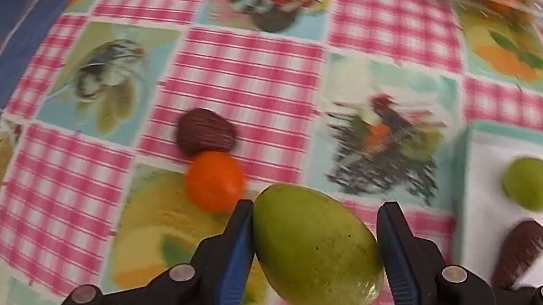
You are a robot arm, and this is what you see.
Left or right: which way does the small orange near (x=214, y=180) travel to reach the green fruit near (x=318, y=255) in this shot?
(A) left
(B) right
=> B
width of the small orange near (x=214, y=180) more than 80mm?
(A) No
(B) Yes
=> A
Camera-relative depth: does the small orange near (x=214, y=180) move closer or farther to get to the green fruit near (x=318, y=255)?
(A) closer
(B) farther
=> A
